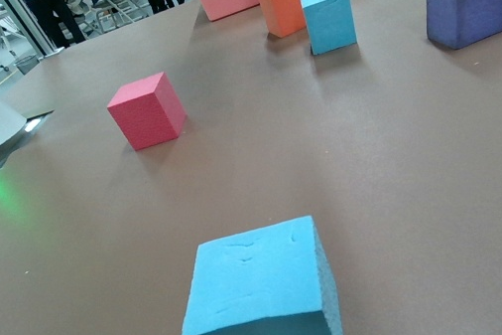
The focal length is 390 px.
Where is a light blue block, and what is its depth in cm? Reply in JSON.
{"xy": [326, 6], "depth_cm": 48.2}
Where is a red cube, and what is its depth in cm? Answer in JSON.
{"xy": [145, 107], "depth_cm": 43.6}
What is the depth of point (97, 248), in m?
0.34
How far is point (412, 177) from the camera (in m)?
0.29
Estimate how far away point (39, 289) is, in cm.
32.6
